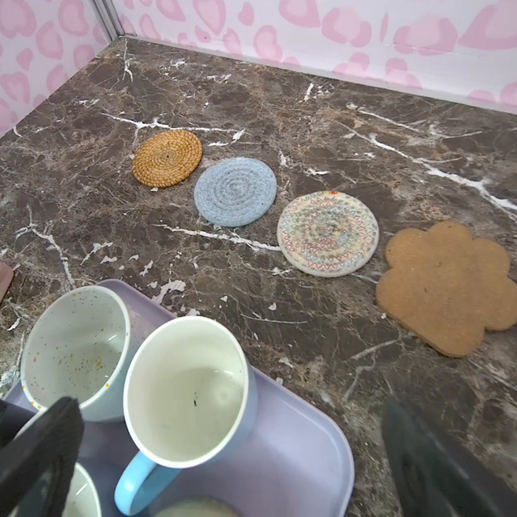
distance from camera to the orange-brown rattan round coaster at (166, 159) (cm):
47.4
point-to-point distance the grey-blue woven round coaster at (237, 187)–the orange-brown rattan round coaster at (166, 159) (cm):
12.5
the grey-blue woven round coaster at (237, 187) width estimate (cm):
10.7
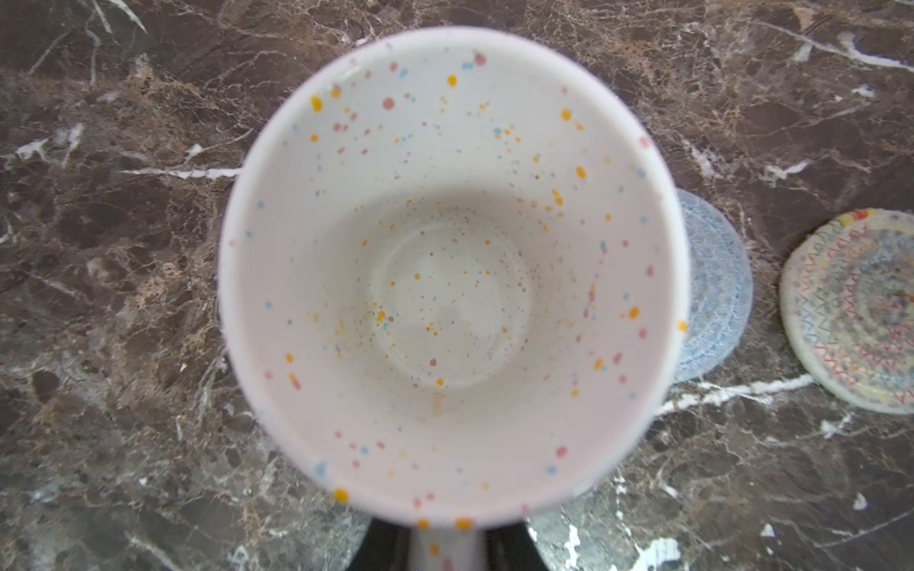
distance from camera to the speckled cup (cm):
13.9
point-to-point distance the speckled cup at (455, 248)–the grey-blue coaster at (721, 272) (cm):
15.6
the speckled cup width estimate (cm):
8.7
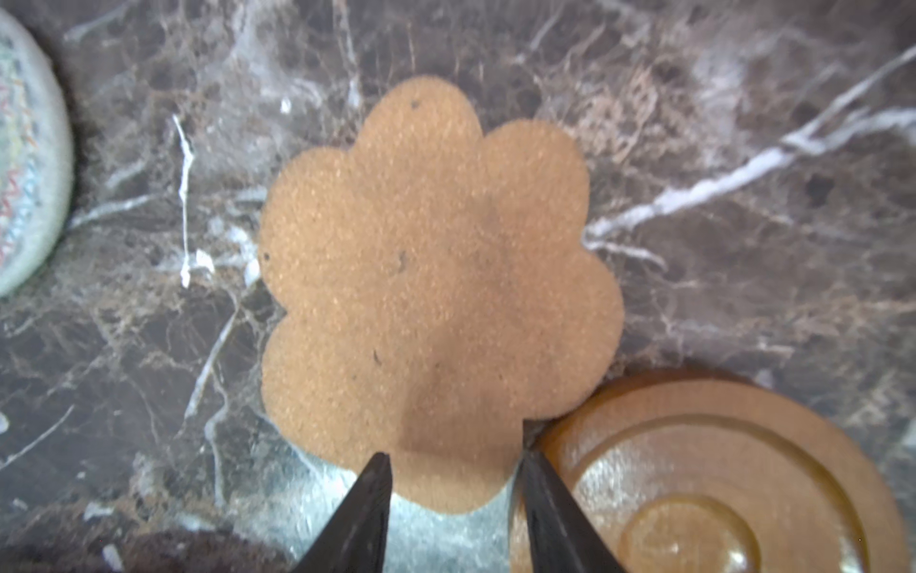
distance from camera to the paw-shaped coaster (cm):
10.0
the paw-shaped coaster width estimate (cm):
11.8
